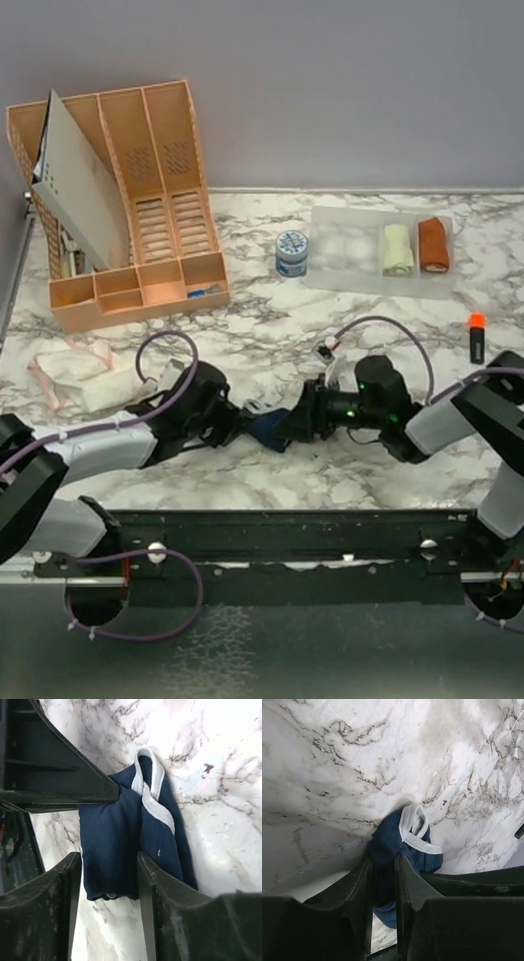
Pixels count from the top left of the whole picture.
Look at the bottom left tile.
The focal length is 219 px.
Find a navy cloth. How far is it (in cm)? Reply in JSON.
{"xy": [122, 844], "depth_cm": 14.6}
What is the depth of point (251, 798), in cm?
11.2
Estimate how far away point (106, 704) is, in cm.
21.9
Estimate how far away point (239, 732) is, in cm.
12.0
